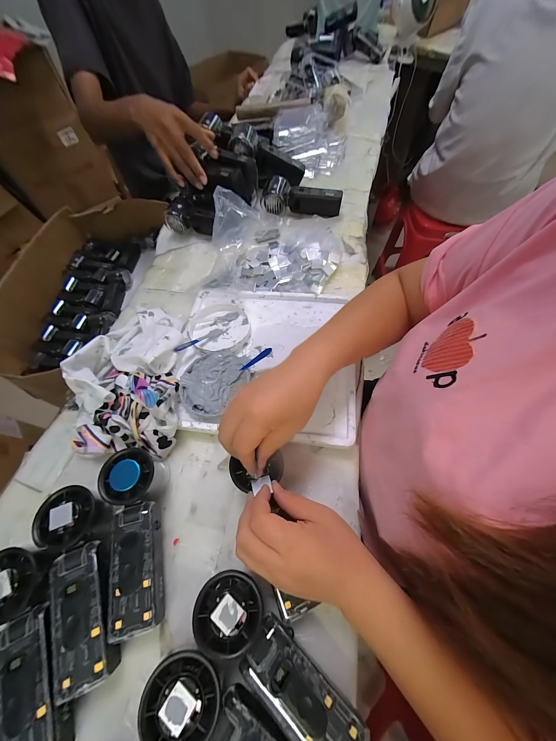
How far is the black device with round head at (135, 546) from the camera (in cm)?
28.0
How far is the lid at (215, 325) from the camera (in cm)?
42.9
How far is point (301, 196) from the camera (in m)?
0.523
